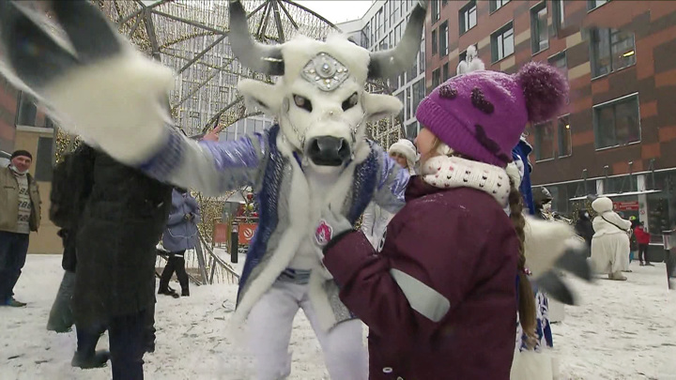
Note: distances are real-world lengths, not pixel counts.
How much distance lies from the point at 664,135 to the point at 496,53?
8.18 feet

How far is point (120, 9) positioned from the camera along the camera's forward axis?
12.9ft

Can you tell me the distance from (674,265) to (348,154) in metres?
6.85

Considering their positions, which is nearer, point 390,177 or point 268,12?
point 390,177

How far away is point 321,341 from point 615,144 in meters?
4.85

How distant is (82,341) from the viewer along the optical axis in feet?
8.07

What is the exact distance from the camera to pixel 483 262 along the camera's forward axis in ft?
2.83

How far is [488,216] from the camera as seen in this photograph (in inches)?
34.5

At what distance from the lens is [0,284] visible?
158 inches

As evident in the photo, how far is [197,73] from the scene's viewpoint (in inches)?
229

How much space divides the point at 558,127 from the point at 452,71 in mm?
1088

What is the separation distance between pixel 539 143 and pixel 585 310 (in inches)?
157

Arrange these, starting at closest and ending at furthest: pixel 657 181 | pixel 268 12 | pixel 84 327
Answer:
pixel 84 327 < pixel 268 12 < pixel 657 181

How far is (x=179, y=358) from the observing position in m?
2.85

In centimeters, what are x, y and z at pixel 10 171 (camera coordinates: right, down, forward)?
(-270, -16, 379)

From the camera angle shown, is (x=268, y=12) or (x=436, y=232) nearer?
(x=436, y=232)

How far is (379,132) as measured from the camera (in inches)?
217

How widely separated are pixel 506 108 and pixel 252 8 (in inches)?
166

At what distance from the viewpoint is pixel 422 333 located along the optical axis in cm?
87

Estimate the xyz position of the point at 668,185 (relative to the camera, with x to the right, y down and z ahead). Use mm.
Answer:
(4605, -66, 6391)

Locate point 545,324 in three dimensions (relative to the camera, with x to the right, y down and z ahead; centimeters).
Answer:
(97, 63, 213)

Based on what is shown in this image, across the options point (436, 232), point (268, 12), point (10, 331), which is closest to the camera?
point (436, 232)

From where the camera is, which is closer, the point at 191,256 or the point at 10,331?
the point at 10,331
